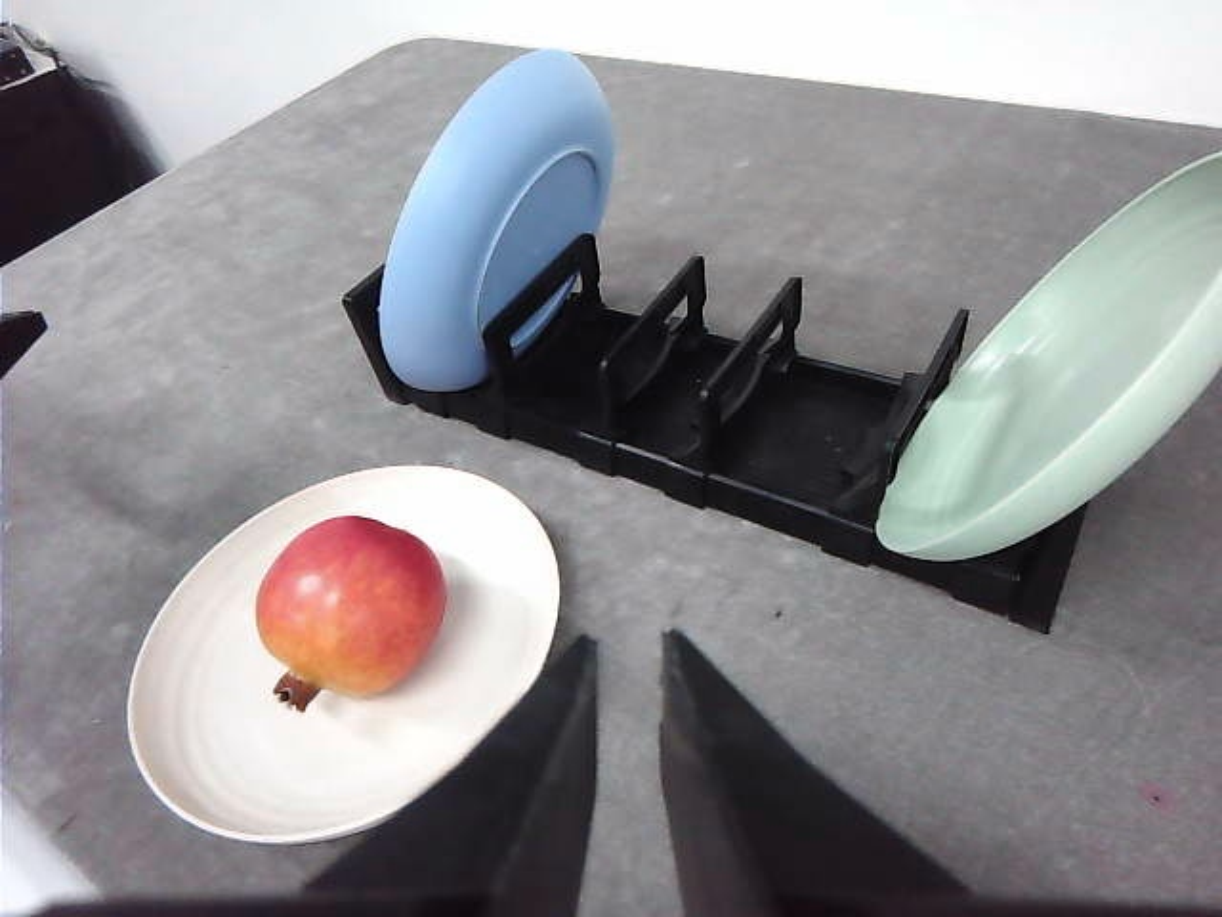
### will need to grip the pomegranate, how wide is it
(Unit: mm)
82 millimetres.

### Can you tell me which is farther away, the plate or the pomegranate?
The plate.

